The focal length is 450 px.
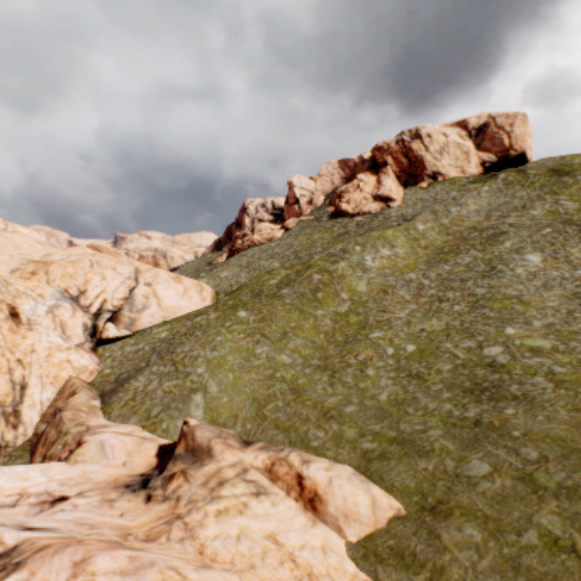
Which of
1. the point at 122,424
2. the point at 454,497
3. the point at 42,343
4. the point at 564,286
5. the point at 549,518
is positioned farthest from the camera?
the point at 564,286

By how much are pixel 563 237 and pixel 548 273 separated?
31.5 feet

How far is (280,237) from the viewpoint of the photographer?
3163 inches

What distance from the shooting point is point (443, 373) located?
29982mm

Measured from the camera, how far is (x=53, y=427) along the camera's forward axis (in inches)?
1027

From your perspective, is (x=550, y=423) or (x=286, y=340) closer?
(x=550, y=423)

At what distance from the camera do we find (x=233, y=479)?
60.5 ft

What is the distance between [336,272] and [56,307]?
2651cm

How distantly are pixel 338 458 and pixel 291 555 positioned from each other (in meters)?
8.74

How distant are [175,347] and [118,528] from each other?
2079cm

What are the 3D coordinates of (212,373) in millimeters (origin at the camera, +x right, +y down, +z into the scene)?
(-5581, 5893, 30965)

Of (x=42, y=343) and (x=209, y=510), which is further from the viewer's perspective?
(x=42, y=343)

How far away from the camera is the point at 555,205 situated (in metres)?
59.8

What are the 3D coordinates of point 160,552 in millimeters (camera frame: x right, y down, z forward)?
(-3612, 7258, 11800)

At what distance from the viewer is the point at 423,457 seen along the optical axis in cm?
2163

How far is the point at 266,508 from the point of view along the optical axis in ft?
57.1

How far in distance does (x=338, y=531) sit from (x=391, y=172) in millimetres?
73552

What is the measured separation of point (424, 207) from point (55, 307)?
5295 cm

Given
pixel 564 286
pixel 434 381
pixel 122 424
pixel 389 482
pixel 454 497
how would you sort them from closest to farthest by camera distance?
1. pixel 454 497
2. pixel 389 482
3. pixel 122 424
4. pixel 434 381
5. pixel 564 286

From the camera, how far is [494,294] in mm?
39426

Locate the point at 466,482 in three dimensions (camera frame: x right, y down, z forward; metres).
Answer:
(7.42, 8.19, 19.08)

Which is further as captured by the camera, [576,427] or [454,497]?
[576,427]

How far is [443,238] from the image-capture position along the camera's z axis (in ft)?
186
